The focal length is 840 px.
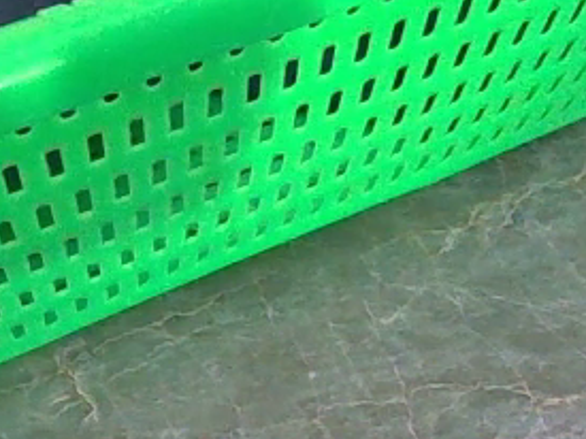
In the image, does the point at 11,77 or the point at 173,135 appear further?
the point at 173,135

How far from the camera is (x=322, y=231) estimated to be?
22.0 centimetres

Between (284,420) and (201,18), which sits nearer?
(201,18)

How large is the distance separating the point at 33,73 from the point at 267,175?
0.071 metres

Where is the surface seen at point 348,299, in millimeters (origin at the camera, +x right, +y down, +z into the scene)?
(13, 20, 204)

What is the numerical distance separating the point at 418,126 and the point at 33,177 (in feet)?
0.301

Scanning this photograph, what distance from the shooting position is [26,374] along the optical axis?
0.608 ft

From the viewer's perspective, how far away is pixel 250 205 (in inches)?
7.19

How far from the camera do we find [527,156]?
9.47 inches

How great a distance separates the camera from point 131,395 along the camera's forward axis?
0.182 m

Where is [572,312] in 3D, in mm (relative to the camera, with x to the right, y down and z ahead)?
(64, 22, 203)

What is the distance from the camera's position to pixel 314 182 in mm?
189

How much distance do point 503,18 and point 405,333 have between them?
7.0 centimetres

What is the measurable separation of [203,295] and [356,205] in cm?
4.3

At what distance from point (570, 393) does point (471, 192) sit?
2.49 inches

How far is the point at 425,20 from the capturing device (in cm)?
15.9

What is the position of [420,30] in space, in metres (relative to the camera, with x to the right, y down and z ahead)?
(0.022, -0.033, 0.160)

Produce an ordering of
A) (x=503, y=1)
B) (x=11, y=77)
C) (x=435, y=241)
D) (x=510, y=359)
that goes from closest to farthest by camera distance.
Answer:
1. (x=11, y=77)
2. (x=503, y=1)
3. (x=510, y=359)
4. (x=435, y=241)

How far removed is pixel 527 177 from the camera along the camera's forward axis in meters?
0.235

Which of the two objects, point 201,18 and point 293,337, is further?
point 293,337

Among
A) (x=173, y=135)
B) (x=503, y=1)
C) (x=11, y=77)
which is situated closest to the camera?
(x=11, y=77)

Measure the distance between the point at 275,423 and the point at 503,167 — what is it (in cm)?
10.1

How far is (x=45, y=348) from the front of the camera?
0.624ft
